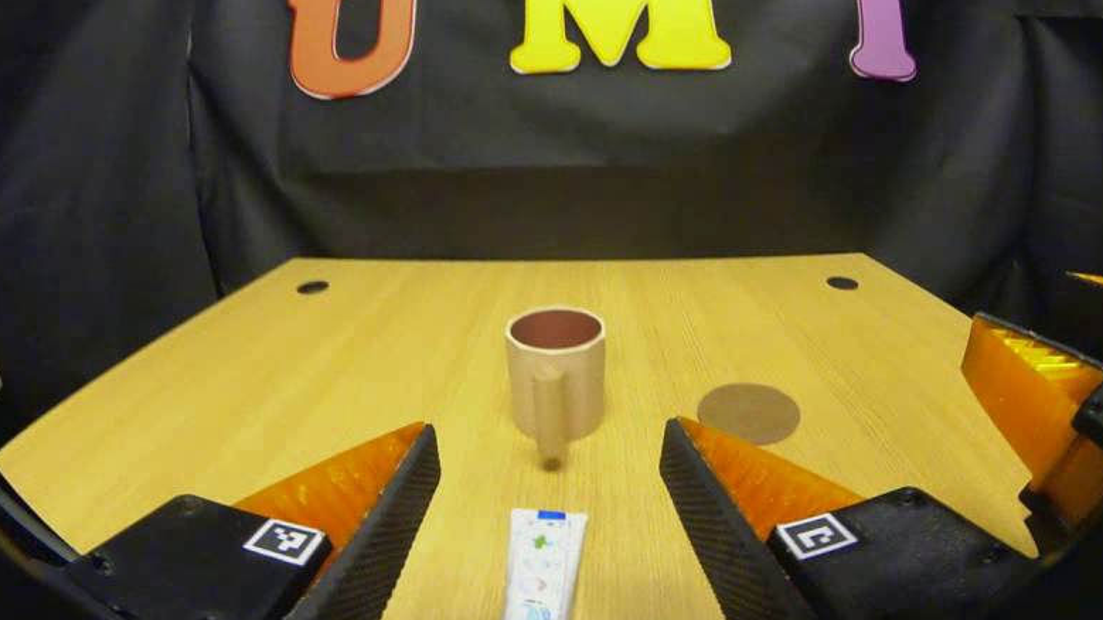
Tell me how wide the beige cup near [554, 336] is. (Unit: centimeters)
6.1 centimeters, roughly.

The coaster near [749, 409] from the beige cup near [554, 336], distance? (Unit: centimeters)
Straight line: 17.1 centimeters.

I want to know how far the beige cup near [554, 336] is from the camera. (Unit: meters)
Depth: 0.324 meters.

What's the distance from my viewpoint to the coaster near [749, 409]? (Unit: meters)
Looks like 0.313 meters.

